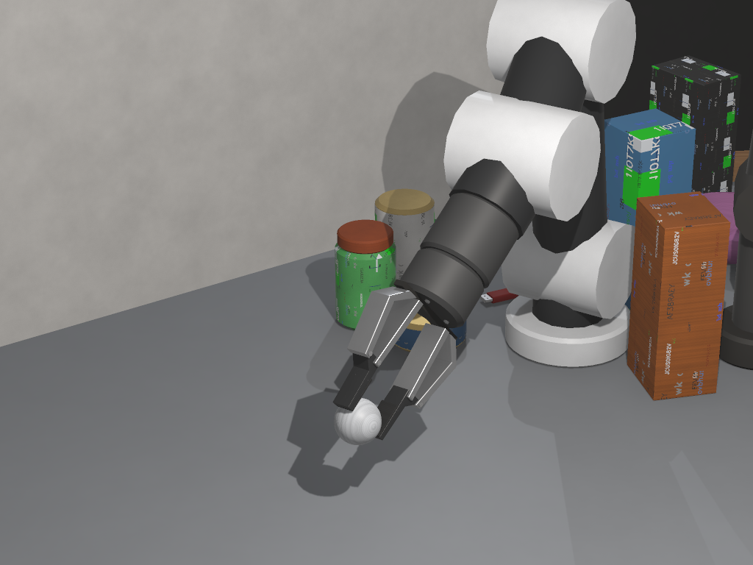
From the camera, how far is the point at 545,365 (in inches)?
78.21

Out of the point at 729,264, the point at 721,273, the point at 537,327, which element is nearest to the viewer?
the point at 721,273

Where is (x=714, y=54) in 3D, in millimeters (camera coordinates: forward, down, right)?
(3877, -469, 697)

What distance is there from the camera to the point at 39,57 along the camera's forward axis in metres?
2.284

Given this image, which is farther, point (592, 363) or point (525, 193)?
point (592, 363)

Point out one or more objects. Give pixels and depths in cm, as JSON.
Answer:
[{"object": "box", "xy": [677, 294], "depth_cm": 186.8}, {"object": "jar", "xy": [362, 266], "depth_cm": 201.7}]

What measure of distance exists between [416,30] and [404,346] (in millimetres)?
724

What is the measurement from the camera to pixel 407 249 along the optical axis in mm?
2069

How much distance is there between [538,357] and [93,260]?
71.1cm

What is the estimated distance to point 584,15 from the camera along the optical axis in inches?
70.60

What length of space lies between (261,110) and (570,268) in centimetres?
69.6

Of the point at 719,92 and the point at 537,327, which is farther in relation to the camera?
the point at 719,92

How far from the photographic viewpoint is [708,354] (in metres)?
1.908

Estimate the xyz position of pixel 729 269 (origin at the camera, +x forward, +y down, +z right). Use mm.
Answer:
(2194, -15, 411)

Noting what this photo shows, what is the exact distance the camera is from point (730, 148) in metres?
2.321

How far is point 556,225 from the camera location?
6.330 ft

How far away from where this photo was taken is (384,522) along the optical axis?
1719 millimetres

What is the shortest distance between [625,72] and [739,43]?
212.6 centimetres
